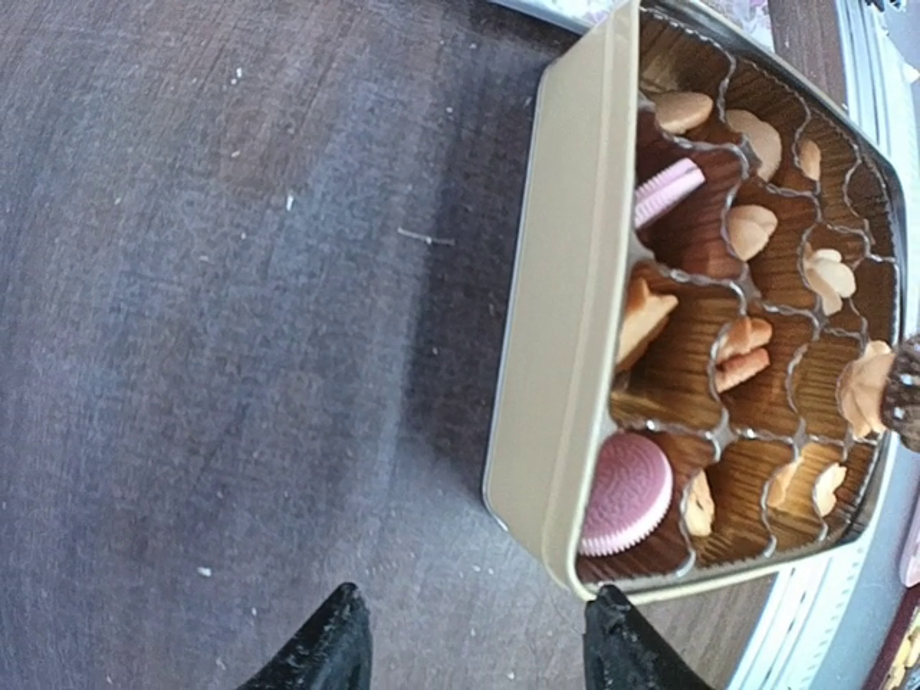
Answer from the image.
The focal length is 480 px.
| forward gap from fingertips along the approach axis to the pink cookie at (626,493) (cm) | 4.2 |
| the pink cookie at (626,493) horizontal side vs hand | right |
